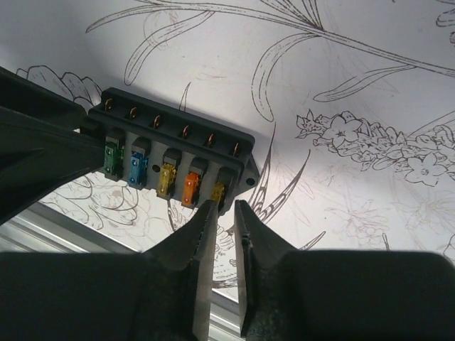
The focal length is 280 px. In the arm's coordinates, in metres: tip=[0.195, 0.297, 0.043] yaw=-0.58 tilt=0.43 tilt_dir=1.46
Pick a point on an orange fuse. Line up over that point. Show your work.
Orange fuse: at (192, 180)
Going straight down, the gripper lands at: (222, 198)
Offset right in the image ≈ -0.015 m
Offset up in the image ≈ 0.013 m
Image right, in the arm's axes = (cos(yaw), sin(yaw)) = (cos(-0.58), sin(-0.58)) = (0.836, -0.548)
Image up, in the arm's axes = (-sin(yaw), cos(yaw)) = (0.548, 0.836)
Move = offset right · image right + offset up · image up = -0.015 · (0.836, -0.548) + 0.013 · (0.548, 0.836) = (-0.005, 0.019) m
New position = tip + move = (0.195, 0.297) + (-0.005, 0.019) = (0.190, 0.316) m
Length of the move = √((-0.005)² + 0.019²) = 0.01965 m
Lined up before moving (within 0.02 m)? 0.01965 < 0.02, so yes
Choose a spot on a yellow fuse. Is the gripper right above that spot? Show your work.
Yellow fuse: at (168, 172)
Going straight down, the gripper lands at: (222, 198)
Offset right in the image ≈ -0.027 m
Offset up in the image ≈ 0.017 m
Image right, in the arm's axes = (cos(yaw), sin(yaw)) = (cos(-0.58), sin(-0.58)) = (0.836, -0.548)
Image up, in the arm's axes = (-sin(yaw), cos(yaw)) = (0.548, 0.836)
Move = offset right · image right + offset up · image up = -0.027 · (0.836, -0.548) + 0.017 · (0.548, 0.836) = (-0.013, 0.029) m
New position = tip + move = (0.195, 0.297) + (-0.013, 0.029) = (0.182, 0.326) m
Length of the move = √((-0.013)² + 0.029²) = 0.032 m
Lined up (within 0.02 m)? 0.032 ≥ 0.02, so no
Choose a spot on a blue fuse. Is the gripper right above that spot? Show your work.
Blue fuse: at (141, 145)
Going straight down, the gripper lands at: (222, 198)
Offset right in the image ≈ -0.042 m
Offset up in the image ≈ 0.028 m
Image right, in the arm's axes = (cos(yaw), sin(yaw)) = (cos(-0.58), sin(-0.58)) = (0.836, -0.548)
Image up, in the arm's axes = (-sin(yaw), cos(yaw)) = (0.548, 0.836)
Move = offset right · image right + offset up · image up = -0.042 · (0.836, -0.548) + 0.028 · (0.548, 0.836) = (-0.020, 0.046) m
New position = tip + move = (0.195, 0.297) + (-0.020, 0.046) = (0.175, 0.343) m
Length of the move = √((-0.020)² + 0.046²) = 0.050 m
Lined up (within 0.02 m)? 0.050 ≥ 0.02, so no
